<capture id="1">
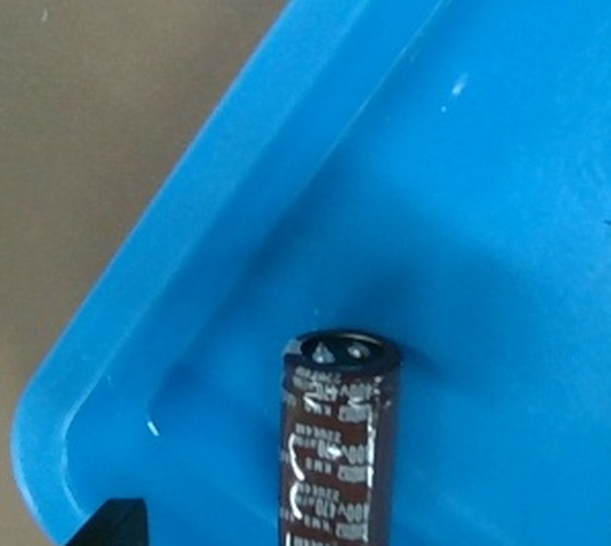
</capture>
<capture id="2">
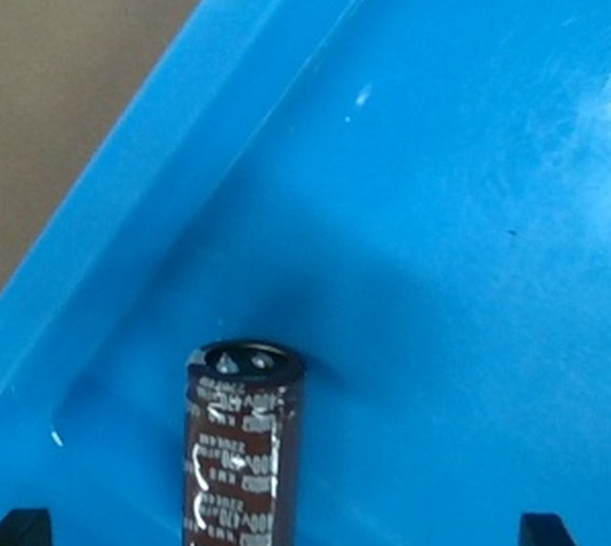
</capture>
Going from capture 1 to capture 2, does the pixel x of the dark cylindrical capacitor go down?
Yes.

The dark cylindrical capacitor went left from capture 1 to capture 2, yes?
Yes.

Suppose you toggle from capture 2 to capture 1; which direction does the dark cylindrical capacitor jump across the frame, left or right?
Right.

